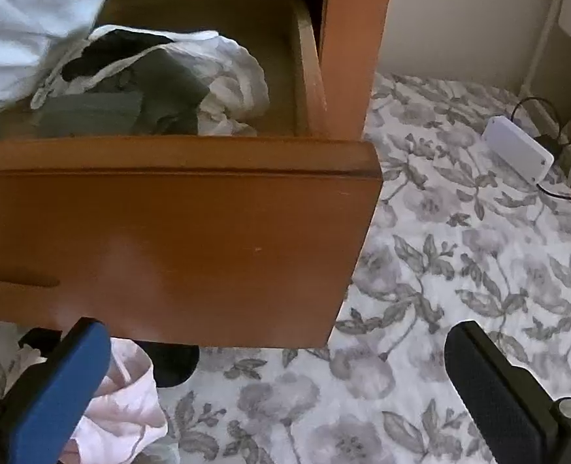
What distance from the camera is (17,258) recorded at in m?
0.16

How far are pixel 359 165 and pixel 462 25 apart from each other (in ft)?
2.17

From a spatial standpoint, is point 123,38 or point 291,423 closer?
point 123,38

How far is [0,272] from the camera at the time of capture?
0.18 meters

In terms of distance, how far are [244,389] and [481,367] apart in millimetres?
282

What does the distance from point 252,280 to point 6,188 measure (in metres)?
0.11

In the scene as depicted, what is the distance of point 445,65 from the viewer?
2.192ft

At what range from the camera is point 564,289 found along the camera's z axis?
40.6 cm

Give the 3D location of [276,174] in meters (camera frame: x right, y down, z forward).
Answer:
(-0.003, -0.018, 0.125)

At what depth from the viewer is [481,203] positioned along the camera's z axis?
0.48 metres

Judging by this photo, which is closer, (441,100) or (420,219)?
(420,219)

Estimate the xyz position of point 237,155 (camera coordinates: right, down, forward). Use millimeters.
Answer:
(-15, -24, 127)

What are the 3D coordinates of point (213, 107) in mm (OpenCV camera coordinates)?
(-47, -81, 249)

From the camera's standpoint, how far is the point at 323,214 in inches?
5.47

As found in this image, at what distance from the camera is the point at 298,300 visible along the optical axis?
187 mm

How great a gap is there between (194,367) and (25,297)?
6.74 inches

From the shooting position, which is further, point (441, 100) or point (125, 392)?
point (441, 100)

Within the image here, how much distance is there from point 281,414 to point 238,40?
0.35 meters

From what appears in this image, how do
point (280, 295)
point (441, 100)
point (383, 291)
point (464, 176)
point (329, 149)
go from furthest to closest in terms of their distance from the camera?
point (441, 100), point (464, 176), point (383, 291), point (280, 295), point (329, 149)

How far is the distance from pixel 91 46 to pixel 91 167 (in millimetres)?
156

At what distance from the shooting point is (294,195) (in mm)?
132

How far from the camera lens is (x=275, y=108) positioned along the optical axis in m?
0.30

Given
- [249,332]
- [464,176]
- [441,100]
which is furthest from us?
[441,100]
